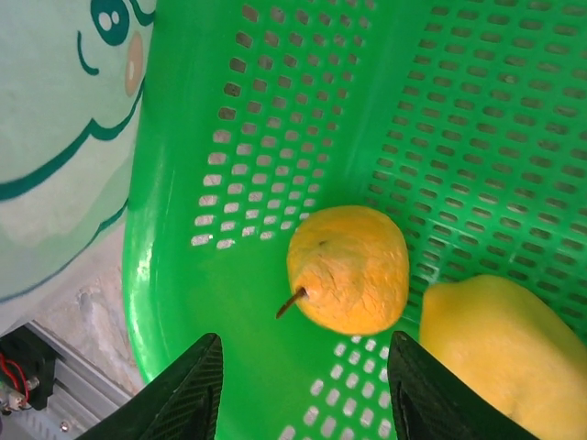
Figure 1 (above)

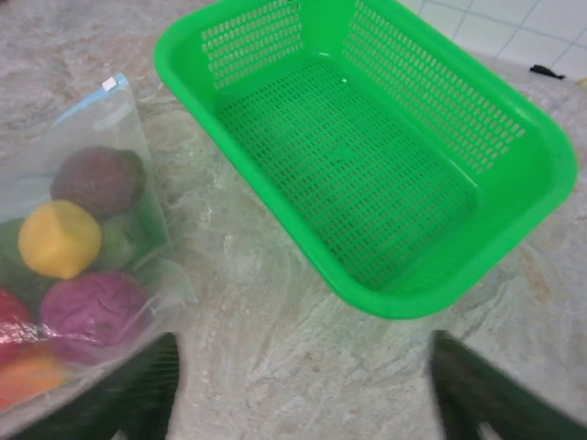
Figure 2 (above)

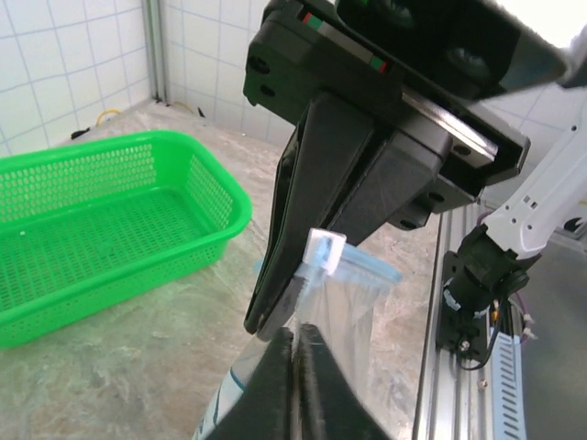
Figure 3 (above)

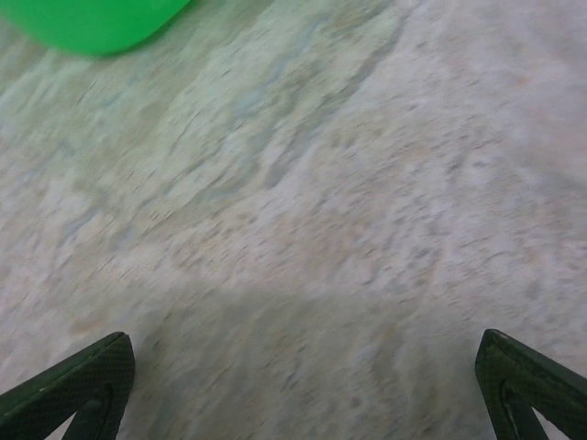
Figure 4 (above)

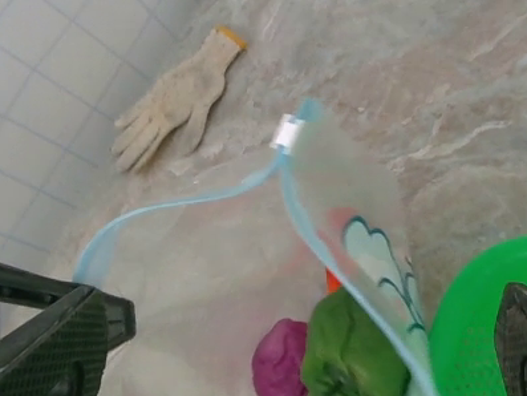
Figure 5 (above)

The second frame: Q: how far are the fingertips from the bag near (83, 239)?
Distance from the claw tips to the bag near (83, 239) is estimated at 26.4 centimetres.
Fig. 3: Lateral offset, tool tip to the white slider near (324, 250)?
Measured sideways from the fingers, the position of the white slider near (324, 250) is 0.8 centimetres right.
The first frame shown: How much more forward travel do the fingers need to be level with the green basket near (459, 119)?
In the gripper's forward direction, the gap from the tips to the green basket near (459, 119) measures 8.7 centimetres.
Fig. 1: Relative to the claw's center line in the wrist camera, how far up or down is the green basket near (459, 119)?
According to the wrist camera, the green basket near (459, 119) sits relative to the claw's center line at 4.5 centimetres up.
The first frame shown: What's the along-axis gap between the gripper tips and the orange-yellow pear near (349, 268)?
Depth-wise, along the approach, the orange-yellow pear near (349, 268) lies in front of the fingers by 4.3 centimetres.
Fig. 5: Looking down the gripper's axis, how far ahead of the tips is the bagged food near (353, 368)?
The approach-axis offset between the TCP and the bagged food near (353, 368) is 13.4 centimetres.
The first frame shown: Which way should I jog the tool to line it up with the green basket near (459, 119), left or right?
To bring the tool in line with the green basket near (459, 119), nudge it right.
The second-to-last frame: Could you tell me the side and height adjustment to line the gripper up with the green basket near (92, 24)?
To point right at the green basket near (92, 24), I need to shift 7.2 centimetres left and 8.0 centimetres up.
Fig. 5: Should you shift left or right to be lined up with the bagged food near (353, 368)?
To bring the tool in line with the bagged food near (353, 368), nudge it right.
